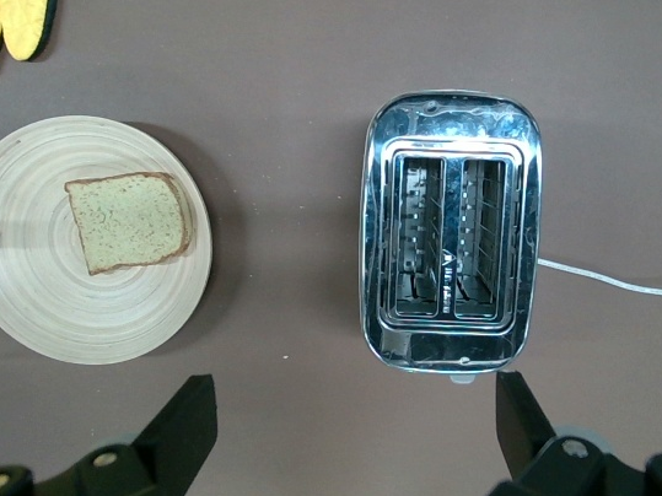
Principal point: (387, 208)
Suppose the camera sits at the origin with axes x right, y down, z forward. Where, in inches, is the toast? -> (-12.6, 0.6, 22.8)
